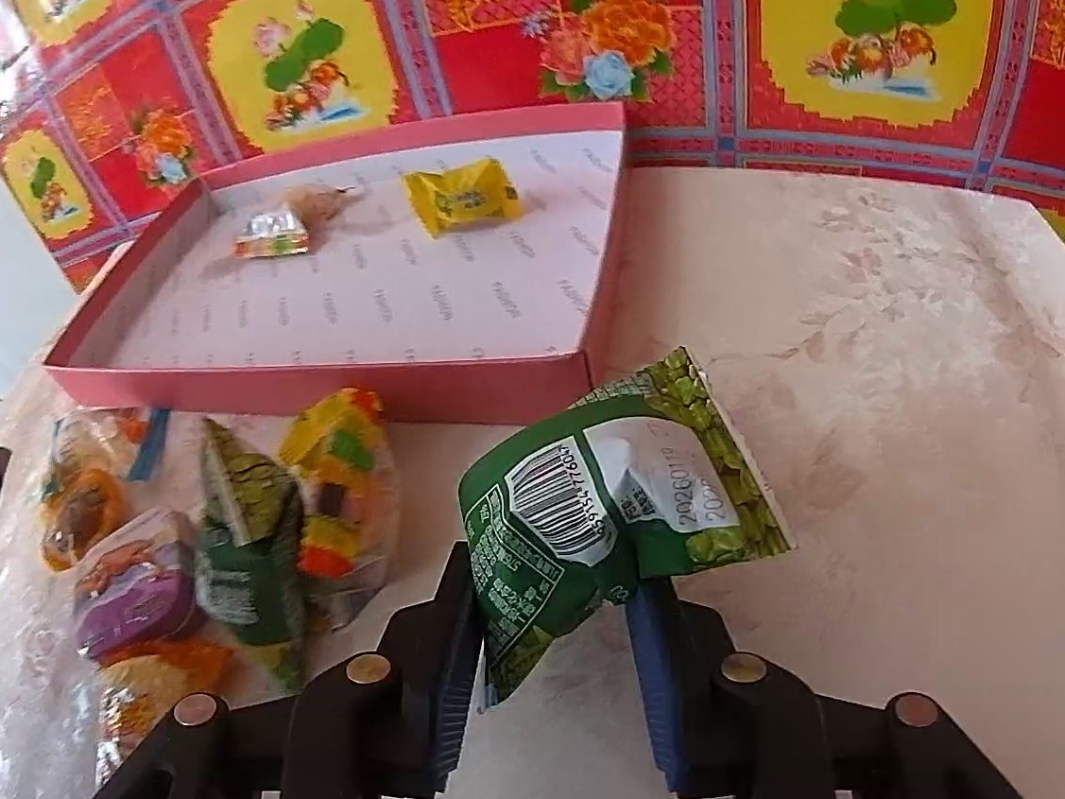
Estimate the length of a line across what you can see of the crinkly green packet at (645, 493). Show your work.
Actual size: about 5.4 cm
Opposite edges: (475, 583), (740, 444)
Size in the image = sqrt((740 - 475)^2 + (583 - 444)^2) = 299 px
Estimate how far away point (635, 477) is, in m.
0.093
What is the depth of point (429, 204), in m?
0.238
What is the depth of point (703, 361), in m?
0.184
